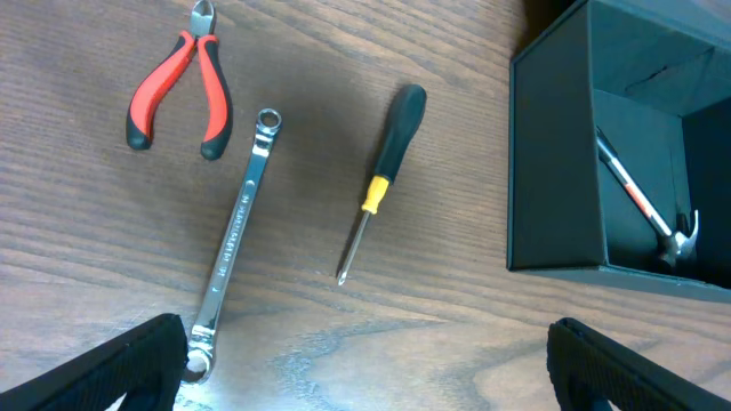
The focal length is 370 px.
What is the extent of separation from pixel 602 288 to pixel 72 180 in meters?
0.372

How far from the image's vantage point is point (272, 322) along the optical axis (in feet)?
0.723

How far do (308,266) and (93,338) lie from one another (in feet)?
0.392

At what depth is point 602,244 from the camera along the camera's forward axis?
0.661ft

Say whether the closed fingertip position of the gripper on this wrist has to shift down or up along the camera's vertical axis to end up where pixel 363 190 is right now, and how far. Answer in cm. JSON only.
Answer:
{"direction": "up", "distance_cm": 4.5}

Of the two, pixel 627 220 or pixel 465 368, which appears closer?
pixel 465 368

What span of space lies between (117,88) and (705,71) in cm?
43.4

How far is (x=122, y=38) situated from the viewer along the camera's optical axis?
23.0 centimetres

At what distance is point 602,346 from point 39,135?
0.276 m

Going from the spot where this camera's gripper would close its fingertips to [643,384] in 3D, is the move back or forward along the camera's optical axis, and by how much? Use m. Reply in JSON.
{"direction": "back", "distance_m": 0.031}

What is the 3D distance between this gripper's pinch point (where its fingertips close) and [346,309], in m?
0.143

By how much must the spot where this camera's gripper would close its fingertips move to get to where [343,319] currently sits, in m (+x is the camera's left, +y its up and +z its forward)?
(0.015, -0.037, 0.137)

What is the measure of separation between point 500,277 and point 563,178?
3.25 inches

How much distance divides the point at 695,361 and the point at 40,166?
48.7cm

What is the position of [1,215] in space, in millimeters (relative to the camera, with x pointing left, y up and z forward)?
(193, -5, 194)

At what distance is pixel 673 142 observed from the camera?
1.146 ft

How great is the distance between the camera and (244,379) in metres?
0.210

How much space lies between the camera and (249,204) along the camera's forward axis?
8.88 inches

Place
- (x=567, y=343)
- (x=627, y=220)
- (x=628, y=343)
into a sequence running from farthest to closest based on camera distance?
1. (x=627, y=220)
2. (x=628, y=343)
3. (x=567, y=343)

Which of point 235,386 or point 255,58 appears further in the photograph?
point 255,58

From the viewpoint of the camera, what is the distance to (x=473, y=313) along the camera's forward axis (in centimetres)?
25.8

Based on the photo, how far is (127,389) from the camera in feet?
0.242

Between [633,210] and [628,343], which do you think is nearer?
[628,343]

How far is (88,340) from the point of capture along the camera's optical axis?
0.633ft

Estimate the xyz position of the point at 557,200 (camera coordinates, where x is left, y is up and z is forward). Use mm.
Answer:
(-123, 4, 239)

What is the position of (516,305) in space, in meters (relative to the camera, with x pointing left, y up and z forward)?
(-0.108, -0.072, 0.269)

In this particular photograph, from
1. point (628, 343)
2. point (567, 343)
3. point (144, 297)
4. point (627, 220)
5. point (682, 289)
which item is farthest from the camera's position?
point (627, 220)
